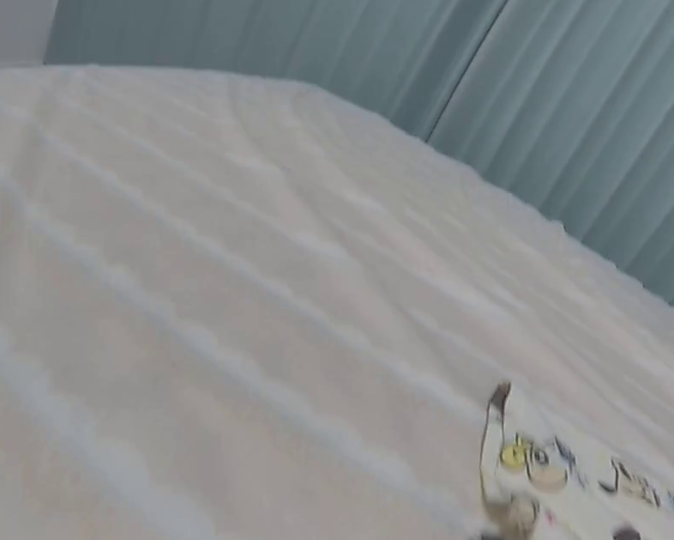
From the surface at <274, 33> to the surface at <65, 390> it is 152.4 cm.
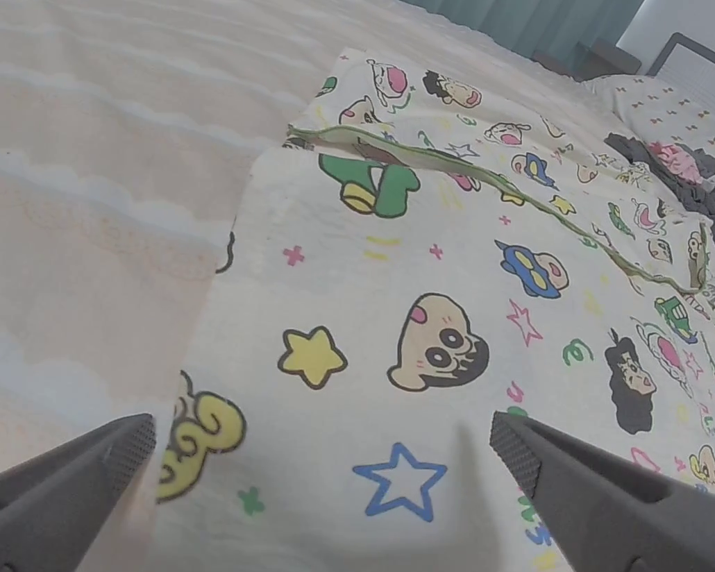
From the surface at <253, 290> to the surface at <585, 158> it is 42.0 cm.
